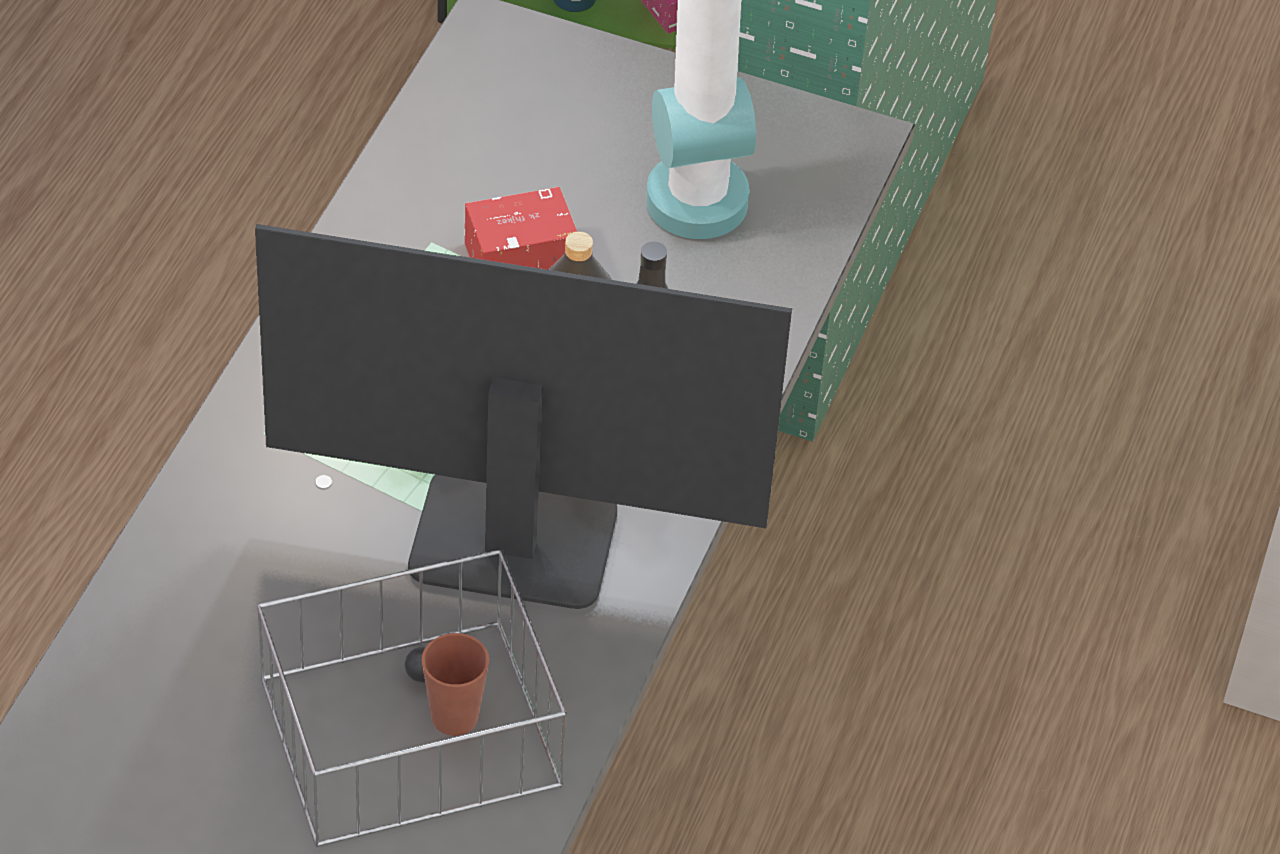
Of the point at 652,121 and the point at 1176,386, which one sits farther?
the point at 1176,386

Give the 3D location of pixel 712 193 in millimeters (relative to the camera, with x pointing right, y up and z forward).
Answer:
(89, 288, 4339)

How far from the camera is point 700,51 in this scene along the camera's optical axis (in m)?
4.172

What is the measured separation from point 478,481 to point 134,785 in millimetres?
515

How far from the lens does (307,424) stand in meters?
3.935

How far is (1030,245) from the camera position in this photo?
18.585ft

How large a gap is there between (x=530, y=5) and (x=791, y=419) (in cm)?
102.9

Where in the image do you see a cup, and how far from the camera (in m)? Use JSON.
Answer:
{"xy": [455, 681], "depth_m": 3.859}

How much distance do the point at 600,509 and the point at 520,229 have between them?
1.321 feet

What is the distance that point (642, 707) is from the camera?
5.024m

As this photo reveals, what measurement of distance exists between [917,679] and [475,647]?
140.0 centimetres

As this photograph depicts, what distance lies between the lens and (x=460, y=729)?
384.0 cm

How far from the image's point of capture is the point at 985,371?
548.0cm

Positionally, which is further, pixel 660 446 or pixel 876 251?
pixel 876 251

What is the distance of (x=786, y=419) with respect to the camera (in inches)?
210.58

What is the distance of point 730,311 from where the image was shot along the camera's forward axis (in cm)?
368.1

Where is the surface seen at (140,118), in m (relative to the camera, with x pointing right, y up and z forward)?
(-0.816, 0.504, 5.759)
